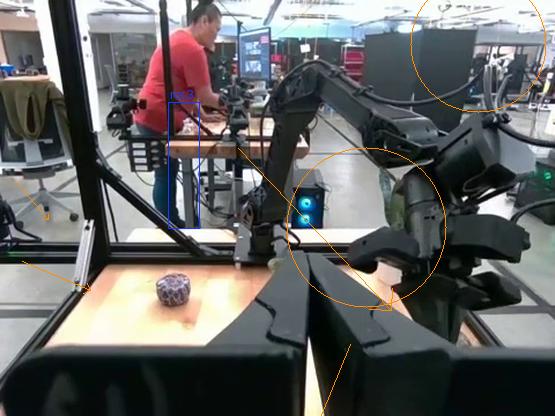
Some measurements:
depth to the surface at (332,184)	4.0 m.
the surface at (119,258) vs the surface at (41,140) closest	The surface at (119,258).
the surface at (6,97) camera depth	2.6 m.
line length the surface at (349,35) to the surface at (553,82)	2.5 m.
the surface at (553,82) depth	3.5 m.
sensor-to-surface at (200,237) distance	1.0 m.
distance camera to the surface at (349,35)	5.1 m.
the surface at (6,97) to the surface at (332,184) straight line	2.9 m.
